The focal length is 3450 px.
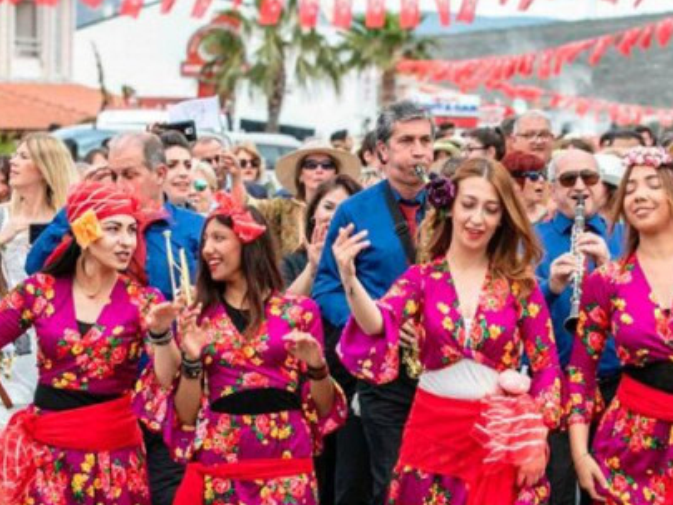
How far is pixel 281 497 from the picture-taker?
11298 mm

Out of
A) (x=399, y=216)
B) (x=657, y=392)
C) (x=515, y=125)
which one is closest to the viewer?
(x=657, y=392)

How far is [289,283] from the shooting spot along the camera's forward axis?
16822mm

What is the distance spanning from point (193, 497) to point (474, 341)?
105cm

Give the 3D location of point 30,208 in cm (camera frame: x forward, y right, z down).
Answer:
(1674, -147, -21)

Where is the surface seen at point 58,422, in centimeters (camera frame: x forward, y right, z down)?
(1152, -92, 57)

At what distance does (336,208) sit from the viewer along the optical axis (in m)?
15.2

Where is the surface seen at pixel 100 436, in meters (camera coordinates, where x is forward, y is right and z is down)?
(11.54, -0.79, 0.61)

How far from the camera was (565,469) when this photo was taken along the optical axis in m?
15.3

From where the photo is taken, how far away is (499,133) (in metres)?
17.9

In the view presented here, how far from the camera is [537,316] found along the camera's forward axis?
11.4 meters

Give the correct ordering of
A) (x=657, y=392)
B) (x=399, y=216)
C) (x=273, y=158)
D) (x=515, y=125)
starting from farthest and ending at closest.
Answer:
(x=273, y=158) > (x=515, y=125) > (x=399, y=216) > (x=657, y=392)

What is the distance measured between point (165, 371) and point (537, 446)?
4.10 feet

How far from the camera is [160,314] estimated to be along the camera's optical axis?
1115cm

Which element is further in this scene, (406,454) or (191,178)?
(191,178)

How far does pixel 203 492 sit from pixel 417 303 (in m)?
0.95

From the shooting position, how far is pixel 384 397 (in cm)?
1439

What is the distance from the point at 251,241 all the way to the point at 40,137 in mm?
5412

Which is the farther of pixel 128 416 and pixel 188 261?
pixel 188 261

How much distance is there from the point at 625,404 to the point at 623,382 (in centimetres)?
11

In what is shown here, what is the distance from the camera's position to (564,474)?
1530 cm

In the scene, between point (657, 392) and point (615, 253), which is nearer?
point (657, 392)

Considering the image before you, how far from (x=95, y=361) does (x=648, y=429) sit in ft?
6.04
